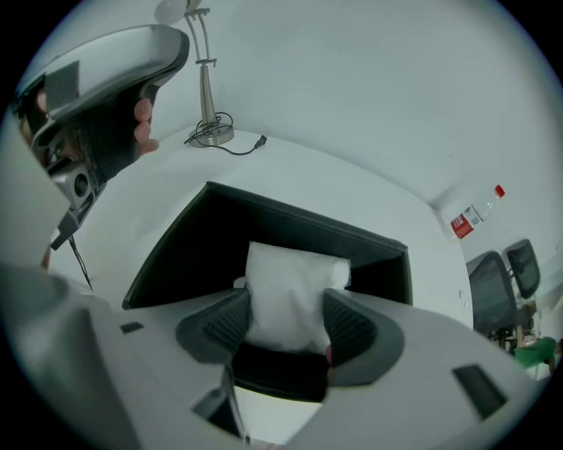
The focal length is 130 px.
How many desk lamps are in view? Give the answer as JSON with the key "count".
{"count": 1}
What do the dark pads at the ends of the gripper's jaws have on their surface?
They have a pattern of parallel ridges.
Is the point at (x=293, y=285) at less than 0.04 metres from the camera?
no
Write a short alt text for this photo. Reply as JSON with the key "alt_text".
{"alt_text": "A gripper holds a soft white item over a black open container on a white table."}
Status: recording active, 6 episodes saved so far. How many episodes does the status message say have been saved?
The status message says 6 episodes have been saved.
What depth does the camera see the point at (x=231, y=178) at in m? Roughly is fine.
Roughly 0.27 metres.
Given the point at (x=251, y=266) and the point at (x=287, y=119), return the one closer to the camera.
It looks like the point at (x=251, y=266) is nearer.
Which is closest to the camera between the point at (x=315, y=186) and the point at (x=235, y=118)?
It's the point at (x=315, y=186).
